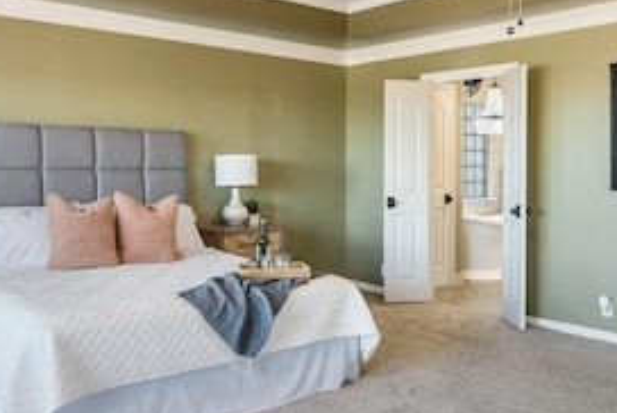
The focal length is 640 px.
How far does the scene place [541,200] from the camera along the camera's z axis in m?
5.48

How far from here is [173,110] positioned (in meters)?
5.40

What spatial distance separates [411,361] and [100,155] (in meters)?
2.70

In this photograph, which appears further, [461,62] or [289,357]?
[461,62]

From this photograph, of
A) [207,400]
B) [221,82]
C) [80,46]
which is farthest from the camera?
[221,82]

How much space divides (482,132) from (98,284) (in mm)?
5740

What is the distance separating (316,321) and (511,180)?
2525 millimetres

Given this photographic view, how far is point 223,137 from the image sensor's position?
577 cm

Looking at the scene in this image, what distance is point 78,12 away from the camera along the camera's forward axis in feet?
15.6

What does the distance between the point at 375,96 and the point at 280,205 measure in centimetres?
151

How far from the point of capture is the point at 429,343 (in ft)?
16.0

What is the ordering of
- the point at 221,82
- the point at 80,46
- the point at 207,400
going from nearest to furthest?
the point at 207,400 < the point at 80,46 < the point at 221,82

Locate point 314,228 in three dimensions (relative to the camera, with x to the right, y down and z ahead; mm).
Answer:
(27, 202, 6537)

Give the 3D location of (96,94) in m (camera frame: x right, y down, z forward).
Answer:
(-1.70, -0.90, 4.91)

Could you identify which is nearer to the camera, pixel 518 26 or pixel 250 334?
pixel 250 334

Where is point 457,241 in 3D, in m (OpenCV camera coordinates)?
(1.62, 0.37, 7.46)

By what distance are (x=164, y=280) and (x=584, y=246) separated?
3.36 metres

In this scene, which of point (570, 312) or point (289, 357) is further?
point (570, 312)

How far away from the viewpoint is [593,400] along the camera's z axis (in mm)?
3829

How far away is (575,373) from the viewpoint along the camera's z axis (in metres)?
4.32

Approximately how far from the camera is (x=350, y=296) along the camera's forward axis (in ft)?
12.5

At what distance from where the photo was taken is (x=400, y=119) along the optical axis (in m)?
6.11

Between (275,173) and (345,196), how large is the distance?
0.98 meters
